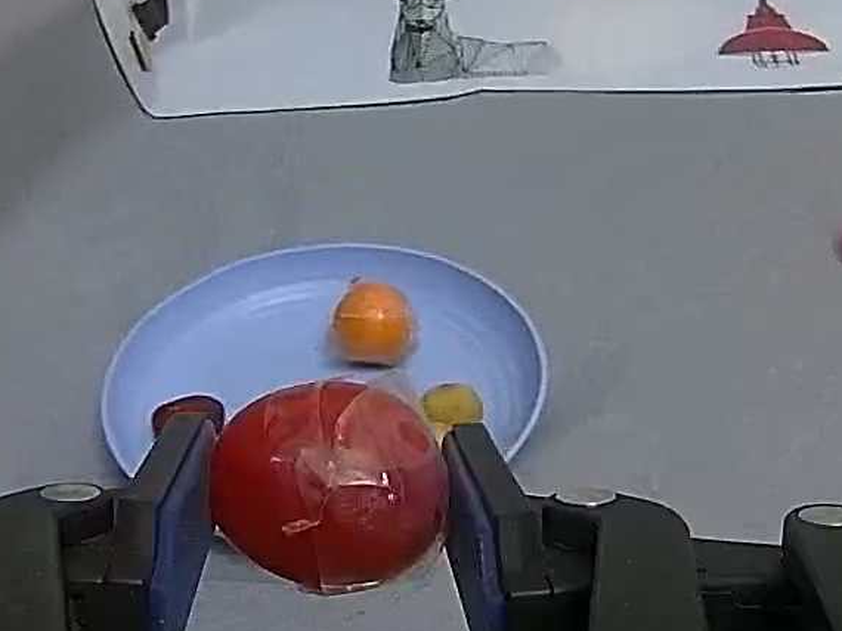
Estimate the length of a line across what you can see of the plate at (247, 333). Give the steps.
True size ≈ 20.2 cm
Edge pixels: (111, 363), (541, 344)
Apparent size = sqrt((541 - 111)^2 + (363 - 344)^2) = 430 px
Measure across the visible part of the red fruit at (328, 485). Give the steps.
True size ≈ 2.6 cm
Edge pixels: (328, 380), (328, 591)
Apparent size = 591 - 380 = 211 px
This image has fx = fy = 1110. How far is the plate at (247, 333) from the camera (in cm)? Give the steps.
Depth = focal length * true size / apparent size = 1110 * 20.2 / 430 = 52.1 cm
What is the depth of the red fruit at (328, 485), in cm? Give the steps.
Depth = focal length * true size / apparent size = 1110 * 2.6 / 211 = 13.7 cm
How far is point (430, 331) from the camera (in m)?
0.53
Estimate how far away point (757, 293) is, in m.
0.53
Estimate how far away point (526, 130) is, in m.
0.70
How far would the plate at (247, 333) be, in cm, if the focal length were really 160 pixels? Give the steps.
Depth = focal length * true size / apparent size = 160 * 20.2 / 430 = 7.5 cm
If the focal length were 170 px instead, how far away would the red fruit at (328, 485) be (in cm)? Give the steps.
Depth = focal length * true size / apparent size = 170 * 2.6 / 211 = 2.1 cm
